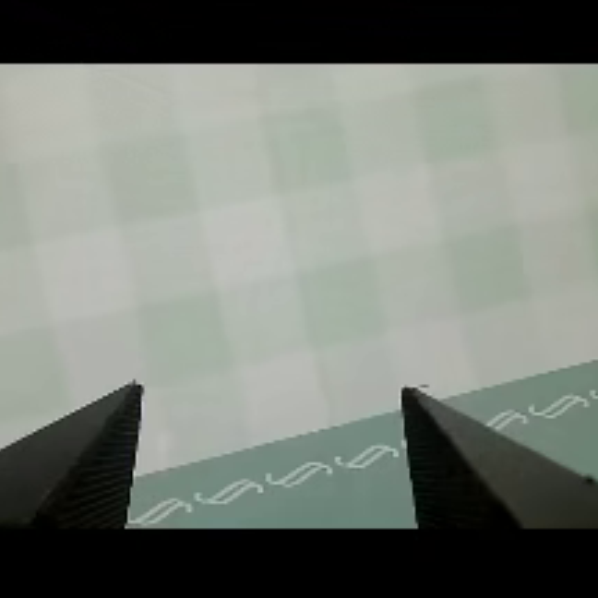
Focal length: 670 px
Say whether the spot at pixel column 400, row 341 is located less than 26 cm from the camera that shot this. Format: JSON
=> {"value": false}
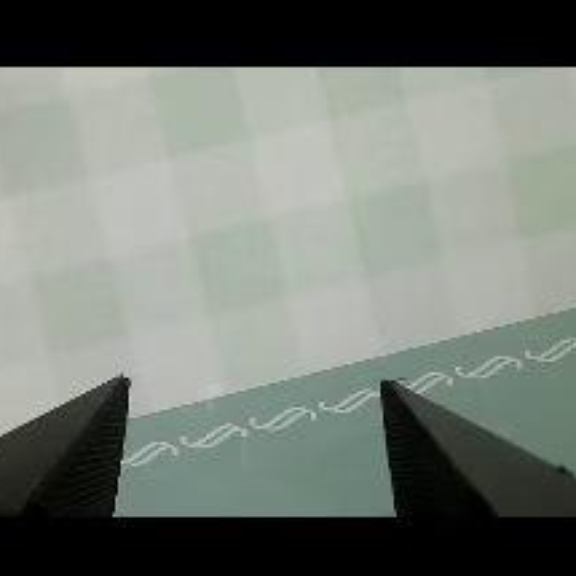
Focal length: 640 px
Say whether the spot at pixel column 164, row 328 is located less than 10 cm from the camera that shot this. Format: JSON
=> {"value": false}
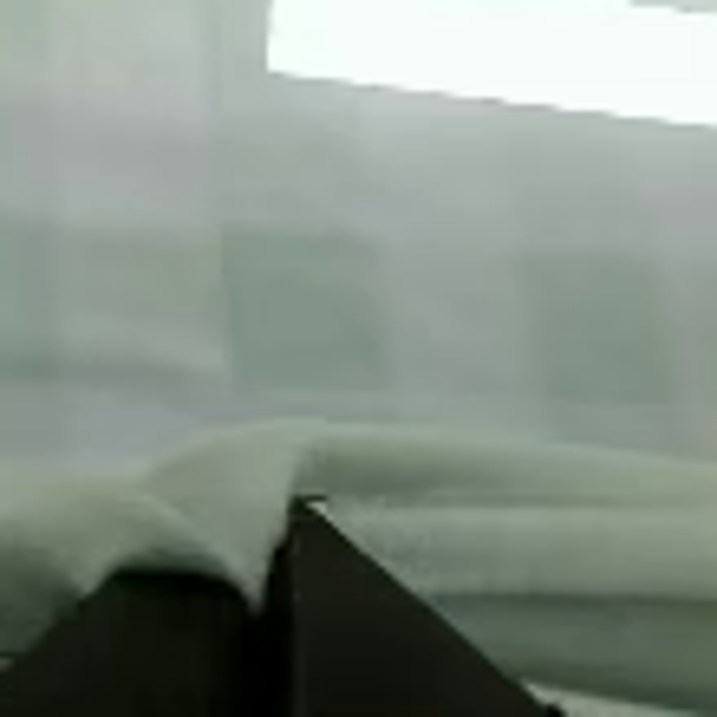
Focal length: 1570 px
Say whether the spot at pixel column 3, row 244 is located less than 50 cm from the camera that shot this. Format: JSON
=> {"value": true}
